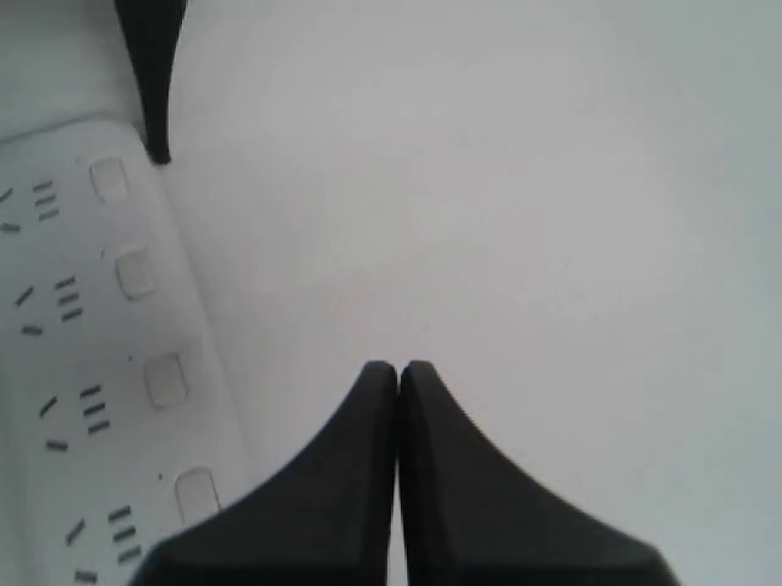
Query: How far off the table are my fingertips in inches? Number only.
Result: 5.0
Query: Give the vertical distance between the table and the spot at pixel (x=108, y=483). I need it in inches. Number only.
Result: 1.1
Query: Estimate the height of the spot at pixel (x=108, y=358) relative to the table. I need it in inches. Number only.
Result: 1.1
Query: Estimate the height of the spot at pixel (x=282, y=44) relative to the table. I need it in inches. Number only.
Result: 0.0
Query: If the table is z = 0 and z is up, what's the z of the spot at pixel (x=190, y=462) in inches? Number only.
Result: 1.0
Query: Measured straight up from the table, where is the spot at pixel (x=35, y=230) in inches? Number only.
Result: 1.1
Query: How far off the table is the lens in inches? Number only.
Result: 9.9
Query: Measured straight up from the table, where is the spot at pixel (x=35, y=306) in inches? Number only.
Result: 1.1
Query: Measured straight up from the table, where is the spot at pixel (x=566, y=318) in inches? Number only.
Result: 0.0
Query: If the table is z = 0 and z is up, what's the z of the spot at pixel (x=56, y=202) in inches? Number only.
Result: 1.1
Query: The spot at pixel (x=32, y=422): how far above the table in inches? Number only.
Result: 1.1
